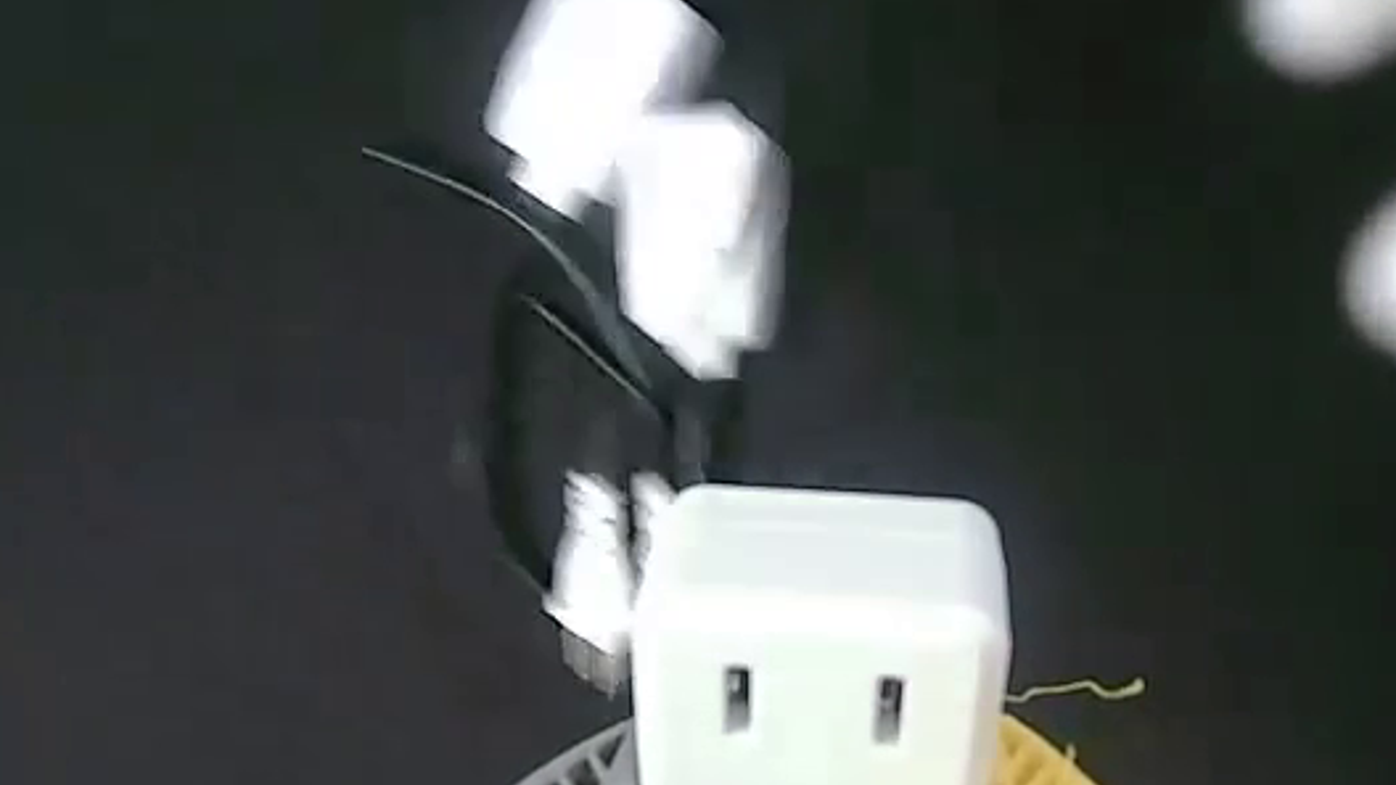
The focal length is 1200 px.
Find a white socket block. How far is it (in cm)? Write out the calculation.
Position in the image: (818, 630)
Opposite edges: (638, 743), (992, 765)
Size in the image = √((992 − 638)² + (765 − 743)²) = 355 px
Real size ≈ 3.3 cm
Distance = focal length × real size / size in the image = 1200 × 3.3 / 355 = 11.2 cm
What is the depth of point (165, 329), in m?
0.342
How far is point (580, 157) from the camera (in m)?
0.299
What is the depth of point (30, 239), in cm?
35.4
